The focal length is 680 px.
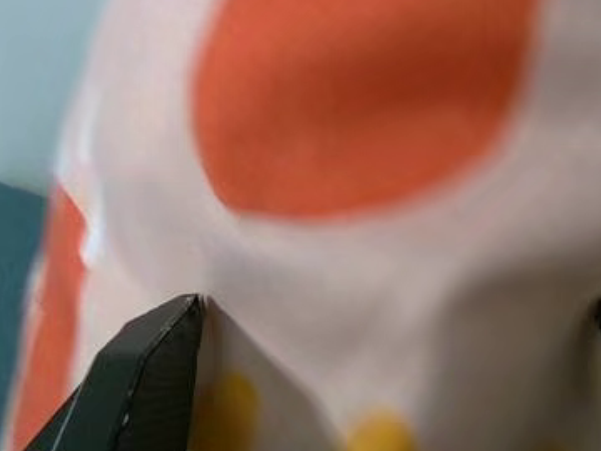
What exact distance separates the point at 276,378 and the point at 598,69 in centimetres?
6.0

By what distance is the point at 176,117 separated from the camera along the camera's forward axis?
111 mm

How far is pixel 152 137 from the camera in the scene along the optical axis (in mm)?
117

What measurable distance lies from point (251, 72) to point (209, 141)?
0.01 m

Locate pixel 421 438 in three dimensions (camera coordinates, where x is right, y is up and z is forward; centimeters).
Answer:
(1.6, -2.8, 8.9)

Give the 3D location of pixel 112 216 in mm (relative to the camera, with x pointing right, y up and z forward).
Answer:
(-35, 2, 130)

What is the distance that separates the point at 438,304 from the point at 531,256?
1.3 centimetres

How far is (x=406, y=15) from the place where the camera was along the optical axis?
85 mm

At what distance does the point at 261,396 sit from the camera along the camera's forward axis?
100 mm

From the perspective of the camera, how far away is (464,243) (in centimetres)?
8.4

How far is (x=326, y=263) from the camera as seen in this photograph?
0.09 meters

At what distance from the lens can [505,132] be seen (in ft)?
0.28

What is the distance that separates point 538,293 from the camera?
8.7 centimetres

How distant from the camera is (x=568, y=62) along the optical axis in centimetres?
8.2

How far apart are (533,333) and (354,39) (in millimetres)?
46

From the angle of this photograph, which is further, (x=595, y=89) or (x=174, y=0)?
(x=174, y=0)

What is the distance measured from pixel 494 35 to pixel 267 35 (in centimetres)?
3.2

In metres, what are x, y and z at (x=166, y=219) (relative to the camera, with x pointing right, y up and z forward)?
(-0.022, 0.001, 0.114)

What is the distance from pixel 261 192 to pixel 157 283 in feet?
0.10
